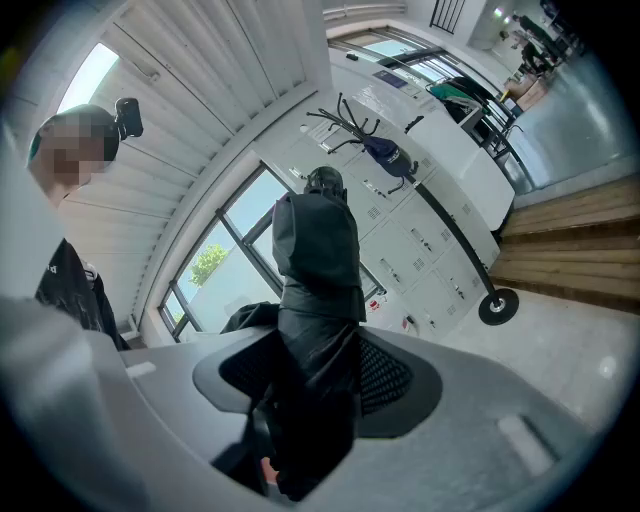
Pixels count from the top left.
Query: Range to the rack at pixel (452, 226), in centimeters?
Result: I'd say 63.3 centimeters.
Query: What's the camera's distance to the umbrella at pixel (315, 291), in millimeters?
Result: I'd say 88 millimeters.
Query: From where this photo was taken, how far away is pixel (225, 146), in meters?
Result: Maybe 1.460 meters.
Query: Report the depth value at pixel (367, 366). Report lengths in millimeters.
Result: Around 81 millimeters.
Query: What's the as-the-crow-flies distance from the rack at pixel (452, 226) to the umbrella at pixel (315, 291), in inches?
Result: Somewhere around 35.9 inches.
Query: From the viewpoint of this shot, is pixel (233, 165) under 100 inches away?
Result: yep
